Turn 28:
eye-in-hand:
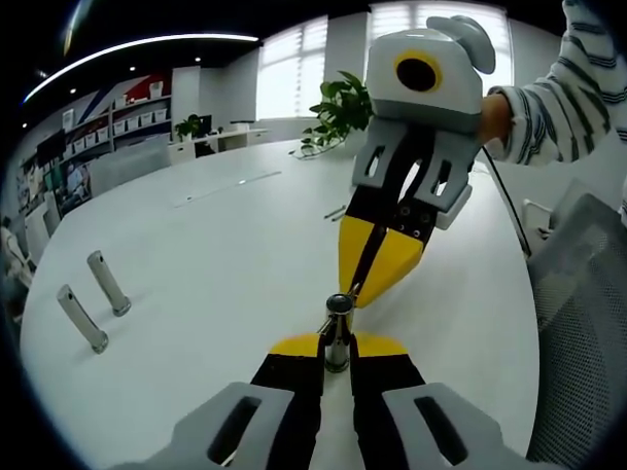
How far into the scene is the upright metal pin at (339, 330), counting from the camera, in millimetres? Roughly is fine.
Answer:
Approx. 102 millimetres
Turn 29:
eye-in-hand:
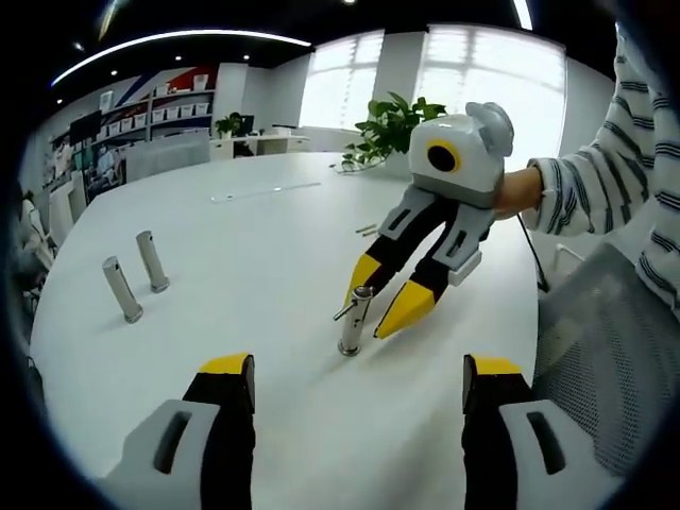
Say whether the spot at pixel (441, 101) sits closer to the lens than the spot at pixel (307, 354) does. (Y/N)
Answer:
N
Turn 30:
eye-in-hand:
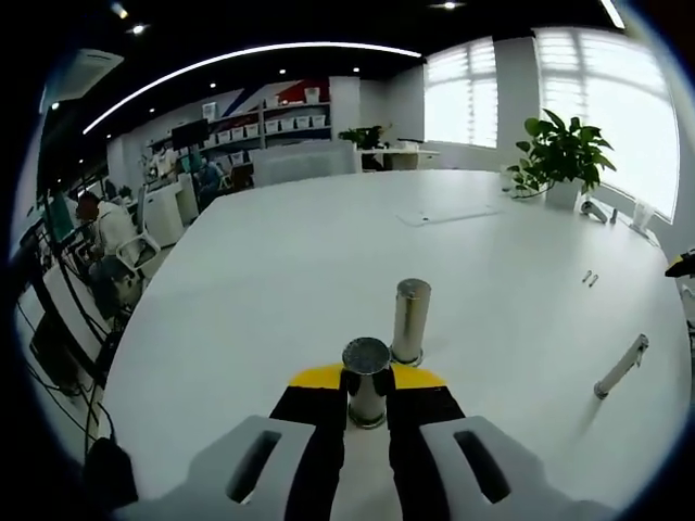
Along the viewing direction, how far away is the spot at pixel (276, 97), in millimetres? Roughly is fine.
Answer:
Approx. 3515 millimetres
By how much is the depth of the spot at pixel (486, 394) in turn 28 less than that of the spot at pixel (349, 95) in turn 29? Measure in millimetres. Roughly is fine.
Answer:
2629 millimetres
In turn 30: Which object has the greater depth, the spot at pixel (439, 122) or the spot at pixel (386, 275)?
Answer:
The spot at pixel (439, 122)
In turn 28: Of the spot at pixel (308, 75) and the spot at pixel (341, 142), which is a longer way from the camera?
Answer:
The spot at pixel (308, 75)
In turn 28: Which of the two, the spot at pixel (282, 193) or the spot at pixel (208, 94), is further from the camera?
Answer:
The spot at pixel (208, 94)
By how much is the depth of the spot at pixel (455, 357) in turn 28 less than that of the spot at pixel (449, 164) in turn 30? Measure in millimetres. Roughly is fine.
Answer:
3056 millimetres
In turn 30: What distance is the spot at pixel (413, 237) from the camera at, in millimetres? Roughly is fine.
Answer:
Approx. 339 millimetres
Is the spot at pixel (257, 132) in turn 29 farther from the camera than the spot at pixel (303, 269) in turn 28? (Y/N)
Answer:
Y
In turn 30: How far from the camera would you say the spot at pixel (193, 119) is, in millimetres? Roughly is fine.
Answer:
Approx. 3156 millimetres
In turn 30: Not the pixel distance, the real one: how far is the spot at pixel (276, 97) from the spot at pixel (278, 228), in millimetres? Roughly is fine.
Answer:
Approx. 4848 millimetres
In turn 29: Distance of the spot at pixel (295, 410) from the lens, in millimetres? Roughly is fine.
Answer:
Approx. 123 millimetres
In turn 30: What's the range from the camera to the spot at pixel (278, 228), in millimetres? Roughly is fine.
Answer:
Approx. 392 millimetres
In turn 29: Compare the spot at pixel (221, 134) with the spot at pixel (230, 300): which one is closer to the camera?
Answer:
The spot at pixel (230, 300)
